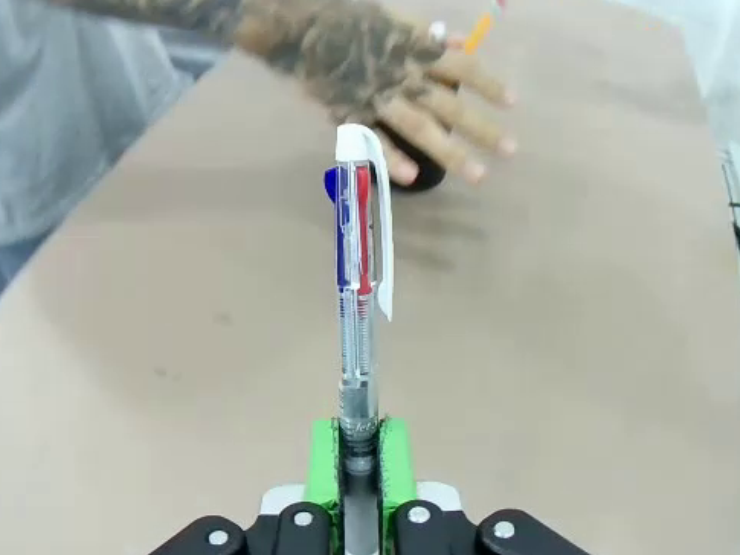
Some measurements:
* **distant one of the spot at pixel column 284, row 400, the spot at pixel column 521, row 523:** The spot at pixel column 284, row 400.
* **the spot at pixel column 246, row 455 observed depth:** 12.6 in.
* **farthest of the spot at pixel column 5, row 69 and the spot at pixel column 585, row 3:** The spot at pixel column 585, row 3.
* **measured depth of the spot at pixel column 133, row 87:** 22.4 in.
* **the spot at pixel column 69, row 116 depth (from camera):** 20.1 in.
